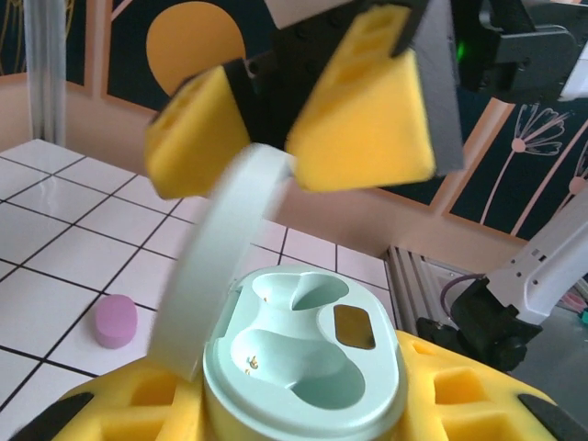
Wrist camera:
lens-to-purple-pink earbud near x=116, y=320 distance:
38 cm.
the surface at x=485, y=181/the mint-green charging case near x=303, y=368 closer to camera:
The mint-green charging case near x=303, y=368.
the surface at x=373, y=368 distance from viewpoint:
7 cm.
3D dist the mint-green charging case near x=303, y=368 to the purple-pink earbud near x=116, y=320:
37 cm.
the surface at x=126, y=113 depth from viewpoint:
69 cm.
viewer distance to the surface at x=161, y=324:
6 cm.
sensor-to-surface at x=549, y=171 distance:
67 cm.
